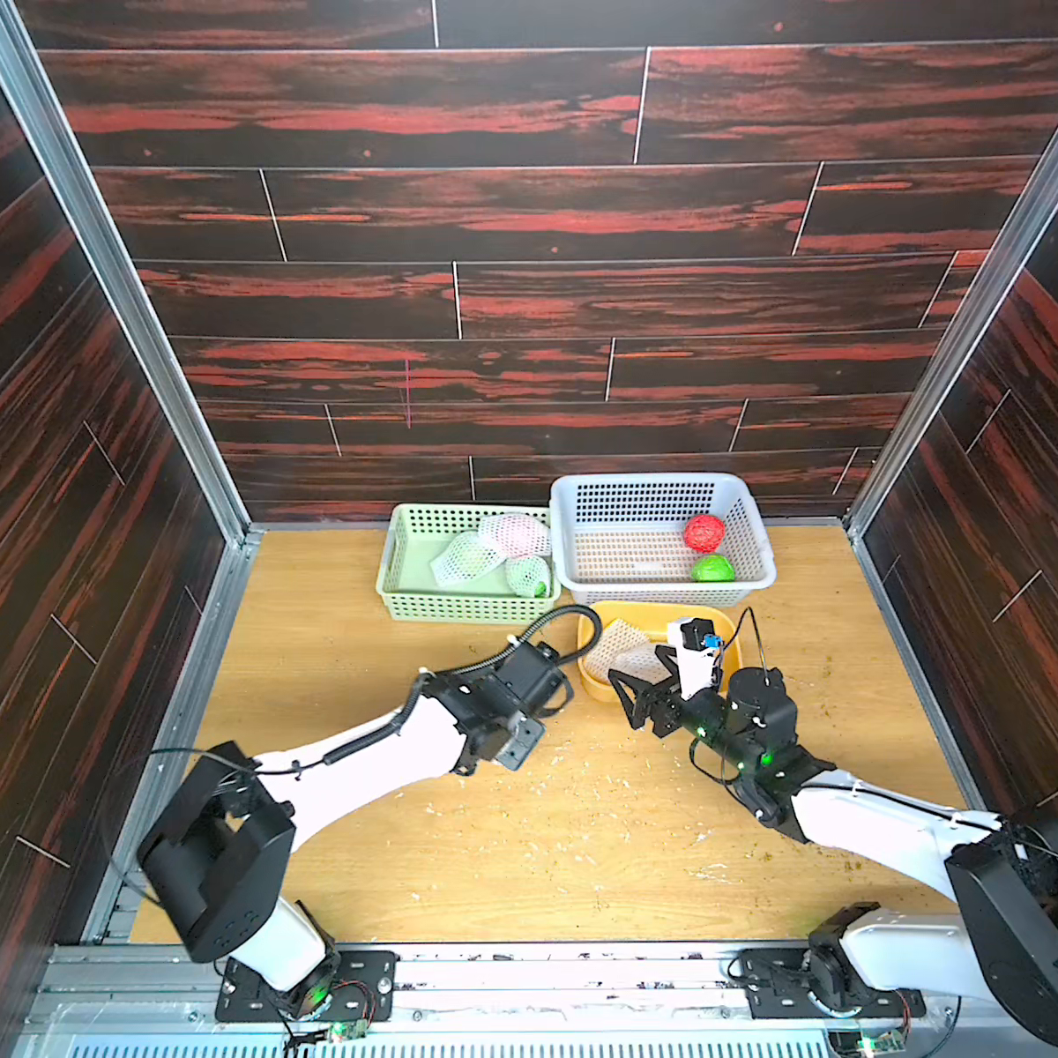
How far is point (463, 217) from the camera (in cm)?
81.9
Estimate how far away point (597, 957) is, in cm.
78.5
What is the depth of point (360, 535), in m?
1.219
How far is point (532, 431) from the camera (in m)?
1.078
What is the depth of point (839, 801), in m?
0.591
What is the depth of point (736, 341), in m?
0.962
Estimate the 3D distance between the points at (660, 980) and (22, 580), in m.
0.862
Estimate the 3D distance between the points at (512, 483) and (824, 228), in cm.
59.4
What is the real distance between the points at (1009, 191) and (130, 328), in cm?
117.9
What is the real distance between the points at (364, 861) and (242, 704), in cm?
31.4
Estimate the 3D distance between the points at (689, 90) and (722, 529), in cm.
64.8
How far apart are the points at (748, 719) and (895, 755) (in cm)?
43.2
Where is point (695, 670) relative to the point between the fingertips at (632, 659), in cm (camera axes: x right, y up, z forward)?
5.2, -0.1, -10.8
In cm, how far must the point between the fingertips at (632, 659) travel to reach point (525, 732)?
18.0
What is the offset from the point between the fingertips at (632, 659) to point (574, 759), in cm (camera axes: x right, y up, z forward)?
-6.9, -15.4, 8.2
